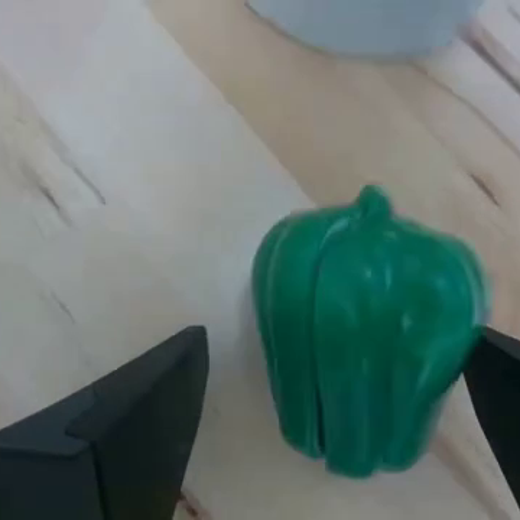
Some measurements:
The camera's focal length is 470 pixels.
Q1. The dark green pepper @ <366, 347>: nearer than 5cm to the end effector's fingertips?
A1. Yes.

